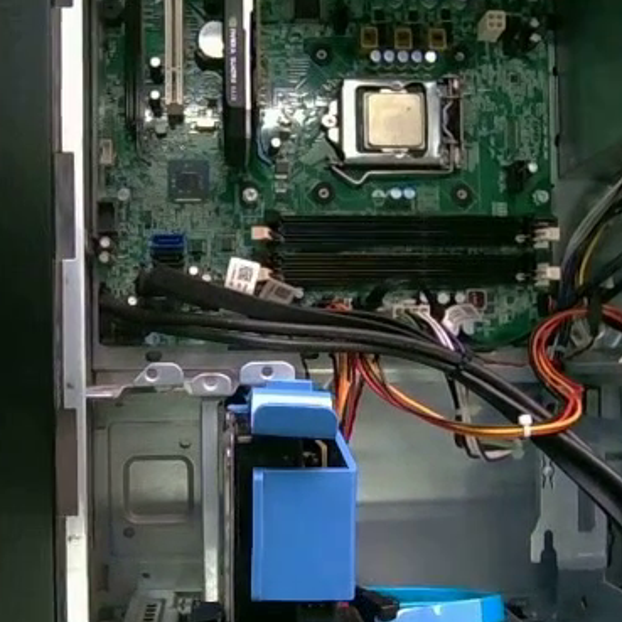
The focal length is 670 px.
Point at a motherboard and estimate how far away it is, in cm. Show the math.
Location: (326, 123)
Edges: (96, 148), (550, 148)
Apparent size = 550 - 96 = 454 px
True size ≈ 24.5 cm
Distance from the camera = focal length · true size / apparent size = 670 · 24.5 / 454 = 36.2 cm
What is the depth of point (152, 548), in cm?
36.1
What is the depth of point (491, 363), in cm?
34.6
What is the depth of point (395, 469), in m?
0.372
